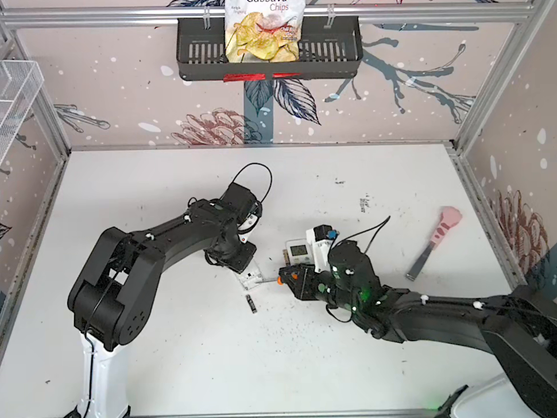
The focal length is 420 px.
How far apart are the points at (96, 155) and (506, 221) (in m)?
1.149
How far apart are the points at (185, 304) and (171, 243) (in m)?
0.386
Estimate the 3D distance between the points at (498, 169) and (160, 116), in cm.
93.4
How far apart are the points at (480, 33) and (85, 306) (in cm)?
103.9
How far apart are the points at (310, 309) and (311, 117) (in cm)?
56.2
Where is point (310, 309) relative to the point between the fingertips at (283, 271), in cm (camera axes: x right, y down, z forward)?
6.2, 8.9, 2.8
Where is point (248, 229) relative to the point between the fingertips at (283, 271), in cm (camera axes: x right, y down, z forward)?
-7.4, -9.3, -3.6
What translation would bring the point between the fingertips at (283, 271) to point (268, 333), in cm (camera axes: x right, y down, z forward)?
-3.2, 13.1, -0.4
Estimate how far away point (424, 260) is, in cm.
98.7
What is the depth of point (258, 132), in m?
1.258
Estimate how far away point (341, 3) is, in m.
0.962
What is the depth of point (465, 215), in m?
1.071
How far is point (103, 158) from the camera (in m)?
1.258
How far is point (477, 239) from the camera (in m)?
1.038
